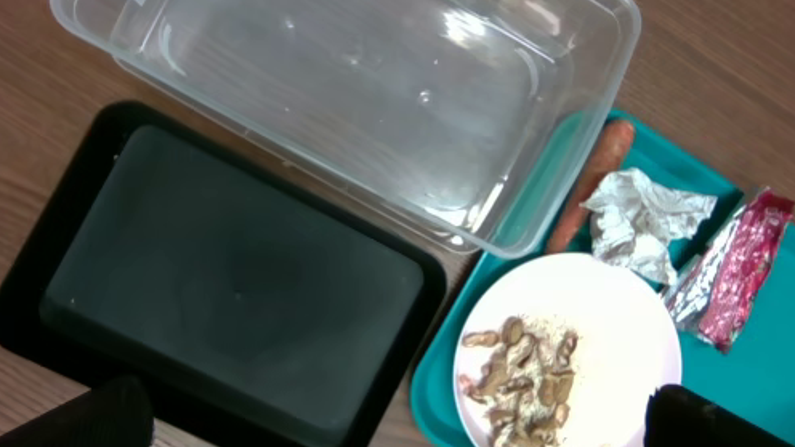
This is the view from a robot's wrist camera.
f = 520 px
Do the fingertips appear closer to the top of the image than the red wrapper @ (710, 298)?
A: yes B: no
B
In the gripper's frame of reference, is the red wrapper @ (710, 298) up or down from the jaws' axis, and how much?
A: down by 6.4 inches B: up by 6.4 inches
A
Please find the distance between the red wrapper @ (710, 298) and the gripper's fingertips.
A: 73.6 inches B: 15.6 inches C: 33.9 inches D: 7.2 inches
B
